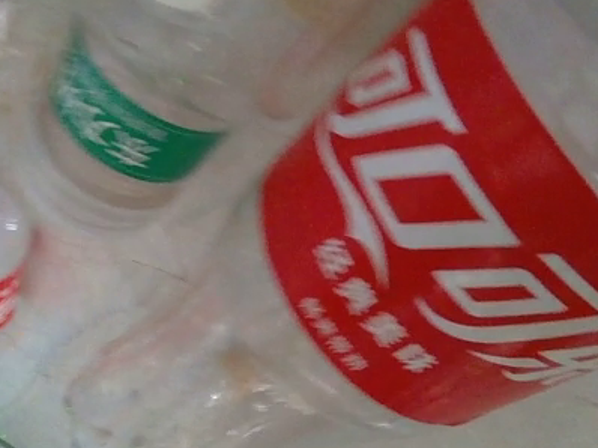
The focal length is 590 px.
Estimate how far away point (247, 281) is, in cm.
10.3
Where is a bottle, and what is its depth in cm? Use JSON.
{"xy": [510, 209], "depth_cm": 6.7}
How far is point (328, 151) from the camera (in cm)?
8.6
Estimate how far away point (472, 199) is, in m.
0.069
